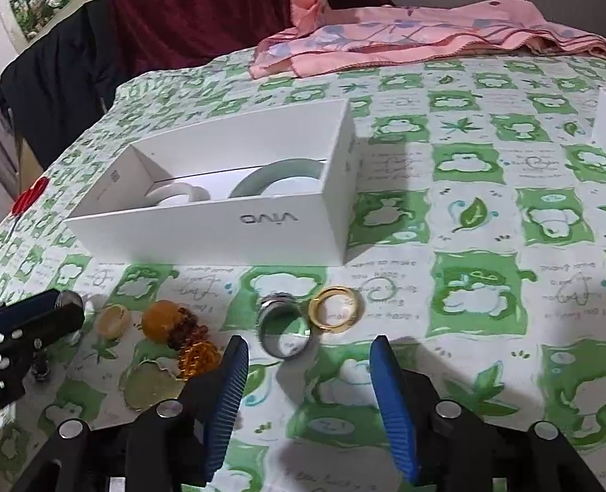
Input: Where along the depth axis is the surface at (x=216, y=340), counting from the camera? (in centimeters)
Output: 15.1 centimetres
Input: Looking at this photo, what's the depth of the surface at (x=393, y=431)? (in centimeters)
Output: 7.1 centimetres
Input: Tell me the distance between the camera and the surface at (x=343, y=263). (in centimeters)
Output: 16.3 centimetres
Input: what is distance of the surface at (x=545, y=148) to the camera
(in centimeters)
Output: 18.1 centimetres
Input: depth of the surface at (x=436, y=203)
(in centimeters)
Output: 17.3 centimetres
